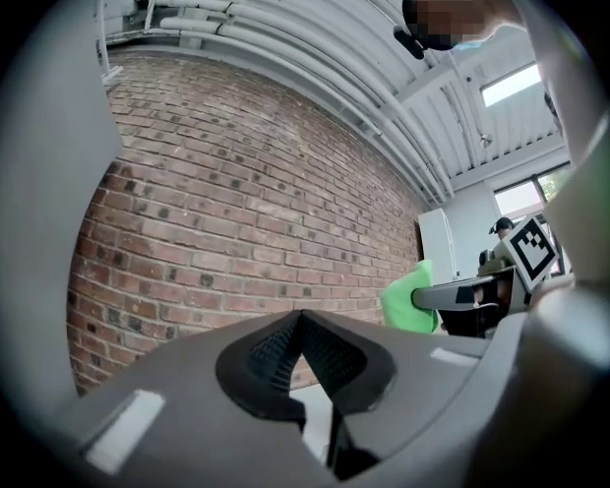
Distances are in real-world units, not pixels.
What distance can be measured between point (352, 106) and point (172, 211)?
142.8 cm

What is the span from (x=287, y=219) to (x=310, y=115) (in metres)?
0.88

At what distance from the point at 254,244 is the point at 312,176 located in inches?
18.42

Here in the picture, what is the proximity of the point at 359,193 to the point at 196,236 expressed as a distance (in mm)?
941

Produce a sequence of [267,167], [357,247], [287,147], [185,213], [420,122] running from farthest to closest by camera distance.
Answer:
[420,122] → [357,247] → [287,147] → [267,167] → [185,213]

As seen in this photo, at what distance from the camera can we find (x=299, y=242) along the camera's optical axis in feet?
1.99

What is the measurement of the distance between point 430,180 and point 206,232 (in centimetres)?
253.3

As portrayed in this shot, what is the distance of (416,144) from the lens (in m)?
1.45

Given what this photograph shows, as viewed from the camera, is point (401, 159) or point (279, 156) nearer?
point (279, 156)

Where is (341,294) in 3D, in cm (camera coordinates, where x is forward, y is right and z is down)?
(67.7, 17.5, 24.1)

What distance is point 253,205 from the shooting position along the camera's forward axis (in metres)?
0.53

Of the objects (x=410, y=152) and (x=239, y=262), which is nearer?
(x=239, y=262)

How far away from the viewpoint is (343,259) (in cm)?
72.5

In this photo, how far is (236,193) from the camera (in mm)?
500

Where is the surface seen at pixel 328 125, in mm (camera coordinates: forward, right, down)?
(947, 182, -912)

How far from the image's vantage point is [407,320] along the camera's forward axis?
16.4 cm

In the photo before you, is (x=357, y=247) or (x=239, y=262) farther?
(x=357, y=247)

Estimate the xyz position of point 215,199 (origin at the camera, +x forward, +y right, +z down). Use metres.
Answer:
(0.456, -0.310, -0.154)

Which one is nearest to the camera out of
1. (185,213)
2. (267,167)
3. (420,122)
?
(185,213)

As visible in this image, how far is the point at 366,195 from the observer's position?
3.203 ft

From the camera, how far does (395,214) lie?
1183mm

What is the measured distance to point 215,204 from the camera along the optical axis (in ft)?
1.49

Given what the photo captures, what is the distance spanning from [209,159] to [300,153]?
0.46 m
